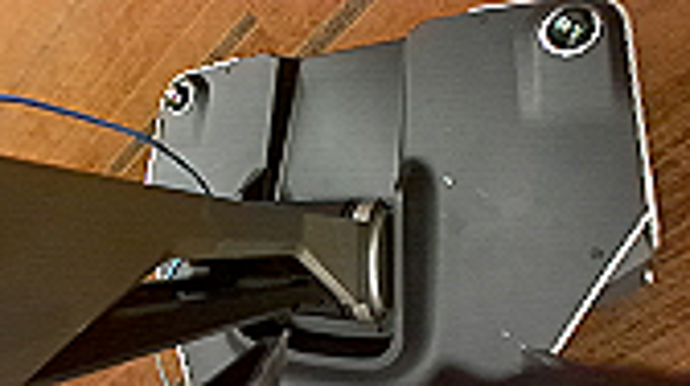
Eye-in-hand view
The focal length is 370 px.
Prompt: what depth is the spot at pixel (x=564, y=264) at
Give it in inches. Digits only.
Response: 13.7

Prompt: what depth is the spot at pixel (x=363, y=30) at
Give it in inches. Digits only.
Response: 31.1

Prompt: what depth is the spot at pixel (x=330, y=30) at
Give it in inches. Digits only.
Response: 32.4

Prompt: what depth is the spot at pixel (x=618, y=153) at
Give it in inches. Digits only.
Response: 13.9

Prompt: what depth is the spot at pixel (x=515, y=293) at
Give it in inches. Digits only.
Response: 14.1

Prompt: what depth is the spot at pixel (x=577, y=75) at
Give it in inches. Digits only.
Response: 14.9

